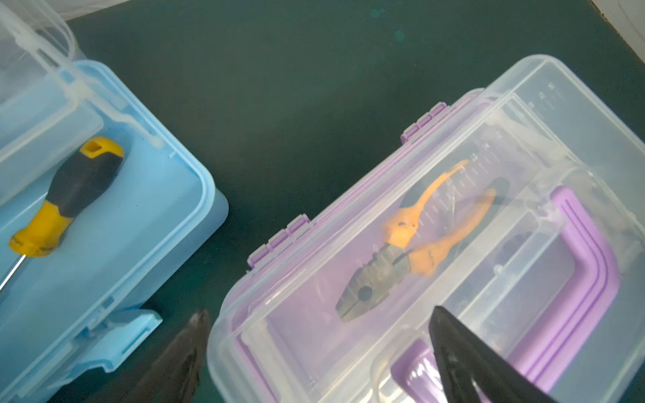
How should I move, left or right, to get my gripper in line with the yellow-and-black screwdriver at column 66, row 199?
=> left
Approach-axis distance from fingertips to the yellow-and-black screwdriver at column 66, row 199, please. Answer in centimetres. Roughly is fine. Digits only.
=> 11
